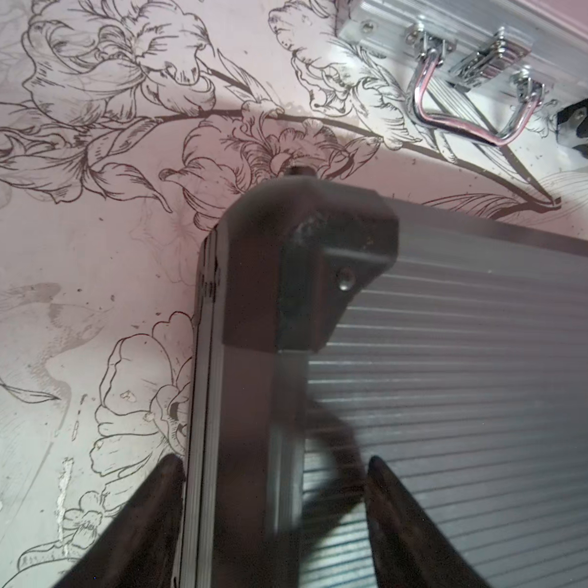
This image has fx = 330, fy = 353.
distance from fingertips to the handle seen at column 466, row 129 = 25.9 centimetres
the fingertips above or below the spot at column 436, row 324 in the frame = below
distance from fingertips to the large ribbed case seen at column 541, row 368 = 10.3 centimetres
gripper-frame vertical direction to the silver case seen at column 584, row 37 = up
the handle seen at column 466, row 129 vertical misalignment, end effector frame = 7.6 centimetres up
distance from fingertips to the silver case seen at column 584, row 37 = 29.4 centimetres
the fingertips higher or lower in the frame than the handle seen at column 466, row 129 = lower
